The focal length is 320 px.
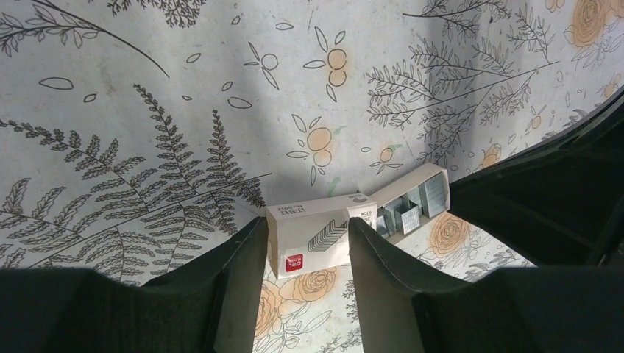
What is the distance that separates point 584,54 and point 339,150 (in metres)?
0.205

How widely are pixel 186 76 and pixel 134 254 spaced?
76 millimetres

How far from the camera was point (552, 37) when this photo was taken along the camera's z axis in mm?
201

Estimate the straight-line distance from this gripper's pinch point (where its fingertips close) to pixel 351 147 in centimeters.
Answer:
4.3

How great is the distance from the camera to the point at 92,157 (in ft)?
0.370

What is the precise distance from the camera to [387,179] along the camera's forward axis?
0.586 feet

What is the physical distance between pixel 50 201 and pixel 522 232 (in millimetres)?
209

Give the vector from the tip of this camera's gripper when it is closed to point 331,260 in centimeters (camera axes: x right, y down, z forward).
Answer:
(1.1, 2.1, 0.7)

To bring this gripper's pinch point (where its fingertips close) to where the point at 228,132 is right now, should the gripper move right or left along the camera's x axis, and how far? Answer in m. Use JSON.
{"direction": "left", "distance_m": 0.033}

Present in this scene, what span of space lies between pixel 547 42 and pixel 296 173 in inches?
7.34

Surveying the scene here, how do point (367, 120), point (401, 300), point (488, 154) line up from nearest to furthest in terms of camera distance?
1. point (401, 300)
2. point (367, 120)
3. point (488, 154)

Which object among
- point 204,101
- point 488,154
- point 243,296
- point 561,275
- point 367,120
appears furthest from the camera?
point 488,154

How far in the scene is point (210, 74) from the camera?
0.121m

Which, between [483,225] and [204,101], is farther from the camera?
[483,225]

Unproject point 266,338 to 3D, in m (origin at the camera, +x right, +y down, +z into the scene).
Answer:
(-0.026, 0.090, 0.178)

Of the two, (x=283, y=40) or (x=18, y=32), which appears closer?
(x=18, y=32)

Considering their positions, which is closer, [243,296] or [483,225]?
[243,296]

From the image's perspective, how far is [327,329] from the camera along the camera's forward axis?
0.650 ft

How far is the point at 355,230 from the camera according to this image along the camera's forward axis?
12.4 centimetres

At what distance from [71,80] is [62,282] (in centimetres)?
9.8

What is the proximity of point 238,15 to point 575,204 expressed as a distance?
163 mm

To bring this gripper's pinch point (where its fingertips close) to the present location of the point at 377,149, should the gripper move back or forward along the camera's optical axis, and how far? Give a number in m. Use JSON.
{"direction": "forward", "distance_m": 0.019}

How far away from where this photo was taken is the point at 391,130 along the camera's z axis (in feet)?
0.552

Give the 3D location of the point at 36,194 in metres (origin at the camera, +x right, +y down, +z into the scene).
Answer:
(-0.097, 0.005, 0.109)

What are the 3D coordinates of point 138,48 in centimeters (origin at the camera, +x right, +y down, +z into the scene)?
(-6.0, -4.5, 10.8)

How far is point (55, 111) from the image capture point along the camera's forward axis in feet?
0.341

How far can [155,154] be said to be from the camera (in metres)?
0.122
